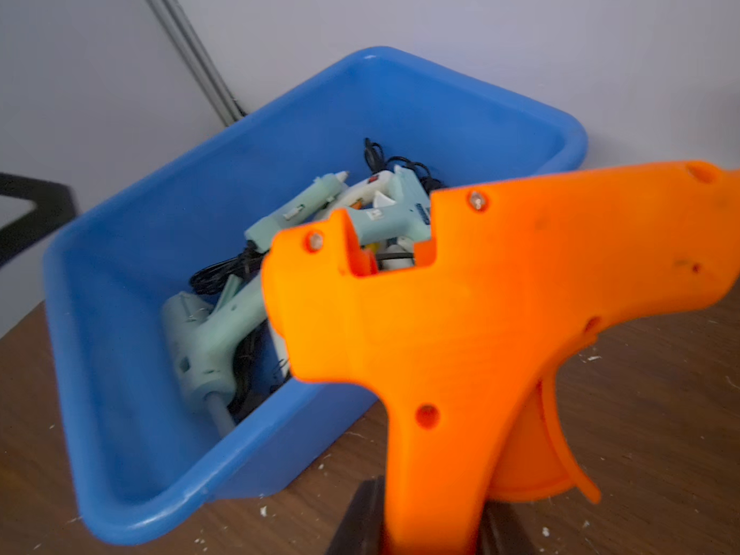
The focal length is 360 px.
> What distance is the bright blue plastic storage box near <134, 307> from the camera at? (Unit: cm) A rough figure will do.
39 centimeters
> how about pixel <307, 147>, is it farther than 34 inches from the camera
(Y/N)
N
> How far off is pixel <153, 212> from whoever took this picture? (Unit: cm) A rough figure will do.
40 centimeters
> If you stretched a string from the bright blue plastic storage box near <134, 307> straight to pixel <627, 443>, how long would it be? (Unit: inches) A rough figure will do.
18 inches
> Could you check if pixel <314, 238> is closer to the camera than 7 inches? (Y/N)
Y
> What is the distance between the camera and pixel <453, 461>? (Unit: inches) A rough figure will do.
3 inches
